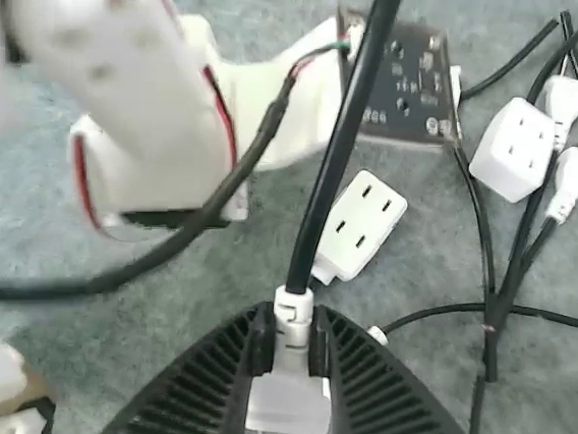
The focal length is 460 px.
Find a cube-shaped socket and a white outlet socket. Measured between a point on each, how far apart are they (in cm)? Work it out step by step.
Cube-shaped socket: pixel (513, 148), depth ≈ 22.6 cm
White outlet socket: pixel (360, 224), depth ≈ 21.9 cm
Gap across the image ≈ 8.4 cm
Depth gap = 22.6 - 21.9 = 0.7 cm
Distance = √(gap across the image² + depth gap²) = √(8.4² + 0.7²) = 8.4 cm
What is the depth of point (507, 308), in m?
0.235
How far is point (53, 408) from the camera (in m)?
0.231
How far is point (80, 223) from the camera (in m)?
0.249
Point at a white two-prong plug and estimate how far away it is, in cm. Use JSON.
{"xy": [286, 400], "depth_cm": 13.1}
